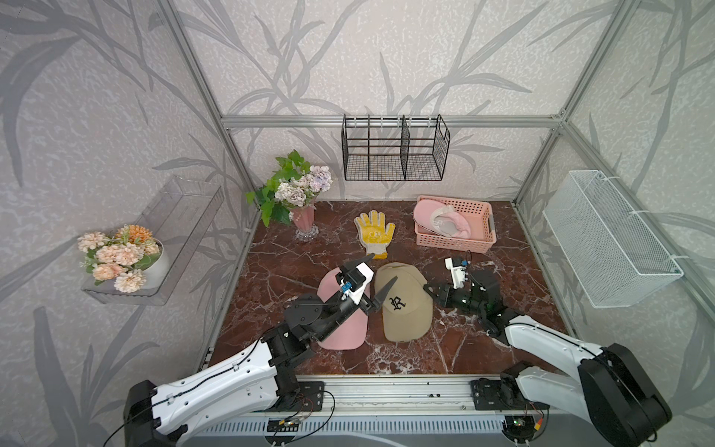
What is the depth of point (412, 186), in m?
1.226
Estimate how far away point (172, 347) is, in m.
0.769
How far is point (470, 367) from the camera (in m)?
0.805
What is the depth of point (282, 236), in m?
1.113
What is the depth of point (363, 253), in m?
1.056
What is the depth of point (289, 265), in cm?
103.3
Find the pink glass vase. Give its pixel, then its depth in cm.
(304, 216), 98.9 cm
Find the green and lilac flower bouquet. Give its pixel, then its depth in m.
(292, 190), 0.843 m
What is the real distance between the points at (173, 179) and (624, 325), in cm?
131.1
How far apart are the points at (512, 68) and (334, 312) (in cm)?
89.0
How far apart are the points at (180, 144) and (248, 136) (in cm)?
26.1
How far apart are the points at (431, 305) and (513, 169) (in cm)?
71.4
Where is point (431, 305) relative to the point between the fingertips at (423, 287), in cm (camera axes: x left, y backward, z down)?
-1.7, 2.4, 4.8
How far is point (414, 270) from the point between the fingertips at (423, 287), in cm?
5.9
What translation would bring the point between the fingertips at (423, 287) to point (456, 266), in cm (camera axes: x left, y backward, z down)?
-8.2, 6.0, -7.2
